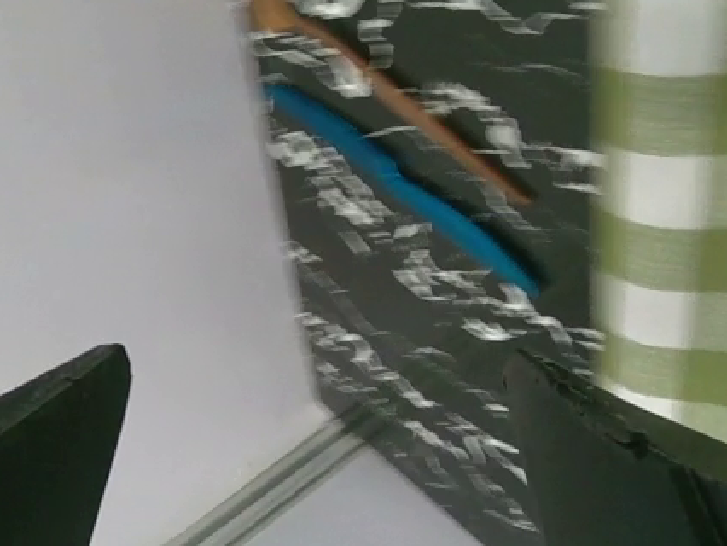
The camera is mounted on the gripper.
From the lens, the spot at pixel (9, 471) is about 91 millimetres away.
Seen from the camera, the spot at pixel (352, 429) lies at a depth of 585 millimetres.
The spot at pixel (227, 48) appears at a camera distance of 409 millimetres.
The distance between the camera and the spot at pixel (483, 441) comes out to 422 millimetres.
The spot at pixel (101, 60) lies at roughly 358 millimetres from the camera.
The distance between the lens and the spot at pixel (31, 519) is 98 millimetres.
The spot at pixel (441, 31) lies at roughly 288 millimetres from the camera.
